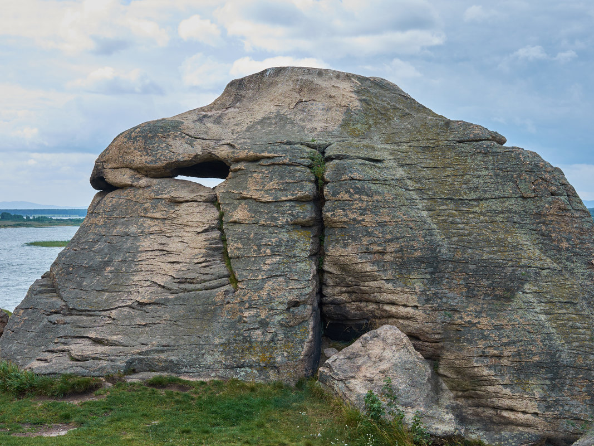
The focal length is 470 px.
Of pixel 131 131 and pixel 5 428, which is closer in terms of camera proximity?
pixel 5 428

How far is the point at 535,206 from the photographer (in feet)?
48.1

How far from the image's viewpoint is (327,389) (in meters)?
13.0

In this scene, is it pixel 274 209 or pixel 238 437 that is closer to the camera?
pixel 238 437

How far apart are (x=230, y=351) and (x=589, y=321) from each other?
10296mm

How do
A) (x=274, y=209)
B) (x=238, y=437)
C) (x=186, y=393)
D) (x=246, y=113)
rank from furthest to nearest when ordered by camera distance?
(x=246, y=113)
(x=274, y=209)
(x=186, y=393)
(x=238, y=437)

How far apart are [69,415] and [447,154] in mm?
13607

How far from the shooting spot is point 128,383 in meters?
13.3

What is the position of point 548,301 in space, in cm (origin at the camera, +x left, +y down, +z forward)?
(-729, 228, 1345)

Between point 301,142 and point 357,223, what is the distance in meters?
3.78

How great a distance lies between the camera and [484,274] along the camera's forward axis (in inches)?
550

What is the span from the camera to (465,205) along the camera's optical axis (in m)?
15.0

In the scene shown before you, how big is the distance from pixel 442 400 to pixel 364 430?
126 inches

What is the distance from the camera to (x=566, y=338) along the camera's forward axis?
13.0m

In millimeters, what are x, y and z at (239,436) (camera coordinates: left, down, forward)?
(1353, 5041, 11135)

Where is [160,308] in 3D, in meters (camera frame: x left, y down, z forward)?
(4.26, 2.67, 14.80)

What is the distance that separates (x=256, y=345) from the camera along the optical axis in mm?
13890

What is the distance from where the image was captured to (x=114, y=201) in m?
17.2

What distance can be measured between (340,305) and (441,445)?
5.37m

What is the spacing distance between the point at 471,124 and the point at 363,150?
396cm

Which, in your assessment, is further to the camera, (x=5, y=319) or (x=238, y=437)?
(x=5, y=319)

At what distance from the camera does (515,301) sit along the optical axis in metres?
13.6

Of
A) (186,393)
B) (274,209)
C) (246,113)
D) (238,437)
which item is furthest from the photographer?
(246,113)
